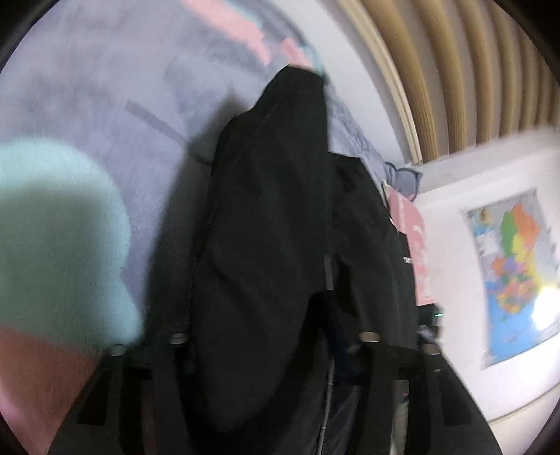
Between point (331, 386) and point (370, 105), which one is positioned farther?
point (370, 105)

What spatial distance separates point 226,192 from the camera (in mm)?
102

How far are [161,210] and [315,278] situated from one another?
0.082 metres

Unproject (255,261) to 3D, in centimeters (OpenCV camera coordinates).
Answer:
(-0.9, 1.0, 9.2)

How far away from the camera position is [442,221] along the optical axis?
976 millimetres

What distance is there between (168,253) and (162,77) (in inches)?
4.73

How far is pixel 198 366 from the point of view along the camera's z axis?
67mm

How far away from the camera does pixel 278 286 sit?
9.2 cm

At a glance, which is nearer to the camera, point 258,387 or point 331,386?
point 258,387

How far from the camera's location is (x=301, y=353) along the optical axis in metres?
0.087

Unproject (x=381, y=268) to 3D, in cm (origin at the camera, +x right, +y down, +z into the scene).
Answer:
(7.8, 2.2, 14.6)

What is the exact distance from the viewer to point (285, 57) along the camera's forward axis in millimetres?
339

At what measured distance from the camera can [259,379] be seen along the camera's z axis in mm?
73

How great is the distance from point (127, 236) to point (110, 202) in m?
0.017

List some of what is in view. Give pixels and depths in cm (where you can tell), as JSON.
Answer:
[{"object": "grey plush blanket", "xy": [88, 88]}, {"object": "wall map", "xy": [515, 273]}, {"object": "wooden slatted headboard", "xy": [455, 70]}, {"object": "large black jacket", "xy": [277, 224], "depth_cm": 10.1}]

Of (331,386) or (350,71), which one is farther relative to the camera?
(350,71)

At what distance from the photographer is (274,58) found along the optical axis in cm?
28.7

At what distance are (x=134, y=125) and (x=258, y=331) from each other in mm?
117
